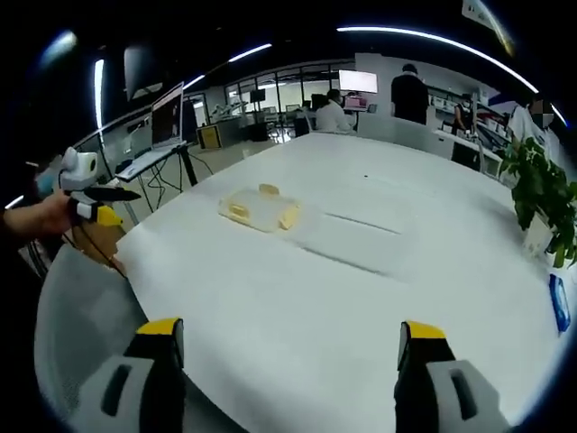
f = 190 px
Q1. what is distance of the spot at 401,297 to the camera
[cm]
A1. About 21.3 centimeters from the camera.

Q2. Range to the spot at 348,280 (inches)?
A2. About 9.8 inches.

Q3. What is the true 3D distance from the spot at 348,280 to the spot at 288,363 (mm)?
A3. Around 138 millimeters, point to point.

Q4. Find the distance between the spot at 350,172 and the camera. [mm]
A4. About 540 millimeters.

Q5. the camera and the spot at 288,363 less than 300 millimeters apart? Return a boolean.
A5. True

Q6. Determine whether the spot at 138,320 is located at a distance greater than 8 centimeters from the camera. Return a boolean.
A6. True

